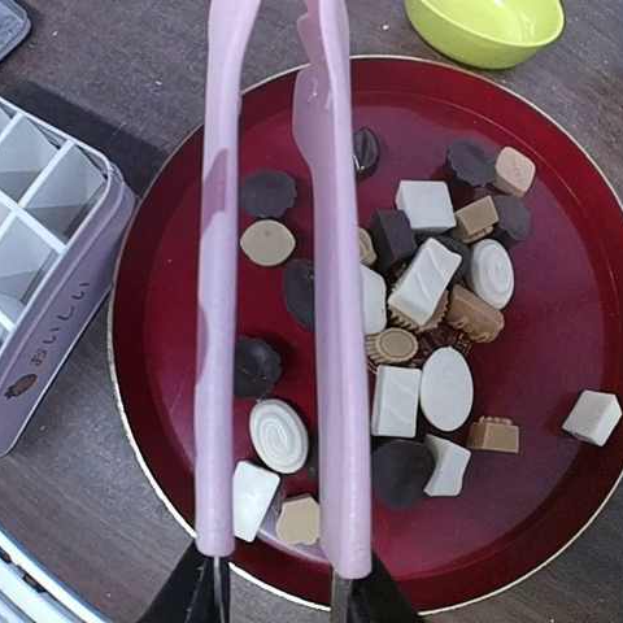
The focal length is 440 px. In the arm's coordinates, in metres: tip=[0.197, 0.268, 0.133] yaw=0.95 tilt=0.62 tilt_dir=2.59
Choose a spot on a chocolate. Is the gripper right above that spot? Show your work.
Chocolate: at (268, 191)
Going straight down, the gripper lands at: (290, 471)
Error right in the picture ≈ -0.008 m
Error up in the picture ≈ 0.136 m
Picture right, in the arm's axes = (cos(yaw), sin(yaw)) = (cos(0.95), sin(0.95)) = (0.582, 0.813)
Picture up, in the arm's axes = (-sin(yaw), cos(yaw)) = (-0.813, 0.582)
Move = error right × picture right + error up × picture up = -0.008 × (0.582, 0.813) + 0.136 × (-0.813, 0.582) = (-0.115, 0.073) m
Goal = tip + move = (0.197, 0.268) + (-0.115, 0.073) = (0.082, 0.341) m
Distance to move = √((-0.115)² + 0.073²) = 0.136 m
Lined up (within 0.02 m)? 0.136 ≥ 0.02, so no
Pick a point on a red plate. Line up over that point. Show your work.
Red plate: at (579, 331)
Going straight down, the gripper lands at: (290, 471)
Error right in the picture ≈ 0.172 m
Error up in the picture ≈ 0.063 m
Picture right, in the arm's axes = (cos(yaw), sin(yaw)) = (cos(0.95), sin(0.95)) = (0.582, 0.813)
Picture up, in the arm's axes = (-sin(yaw), cos(yaw)) = (-0.813, 0.582)
Move = error right × picture right + error up × picture up = 0.172 × (0.582, 0.813) + 0.063 × (-0.813, 0.582) = (0.049, 0.177) m
Goal = tip + move = (0.197, 0.268) + (0.049, 0.177) = (0.246, 0.445) m
Distance to move = √(0.049² + 0.177²) = 0.184 m
Lined up before the move (within 0.02 m)? 0.184 ≥ 0.02, so no
